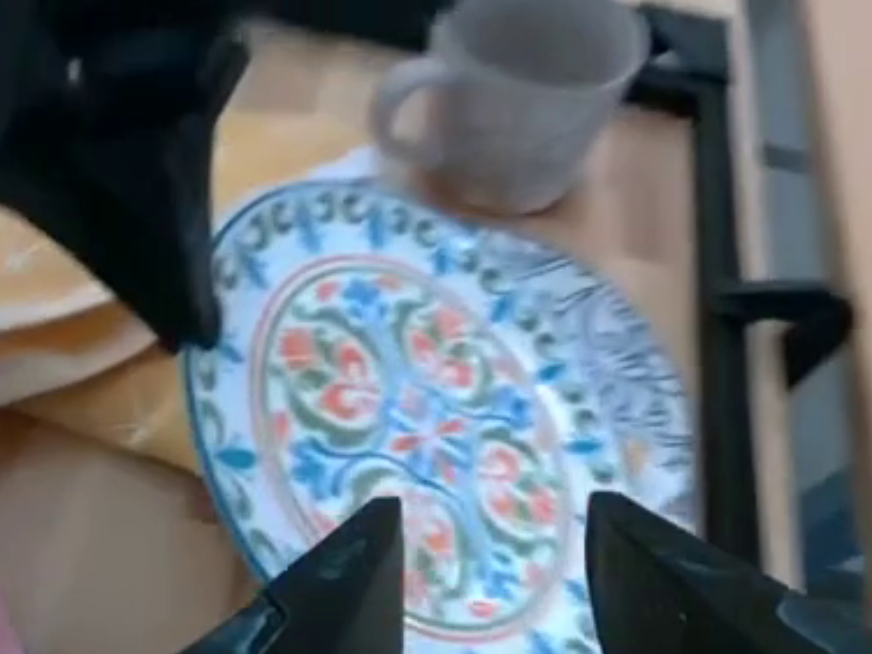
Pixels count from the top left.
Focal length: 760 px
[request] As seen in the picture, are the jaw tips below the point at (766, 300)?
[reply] yes
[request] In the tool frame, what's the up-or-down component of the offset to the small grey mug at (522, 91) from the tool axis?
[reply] up: 71 mm
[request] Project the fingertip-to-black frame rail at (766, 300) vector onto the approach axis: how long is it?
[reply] ~276 mm
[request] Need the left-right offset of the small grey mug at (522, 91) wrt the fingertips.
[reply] right: 35 mm
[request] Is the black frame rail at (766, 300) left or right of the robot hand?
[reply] right
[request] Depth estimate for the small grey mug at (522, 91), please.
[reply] ~335 mm
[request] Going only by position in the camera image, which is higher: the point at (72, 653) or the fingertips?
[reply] the fingertips
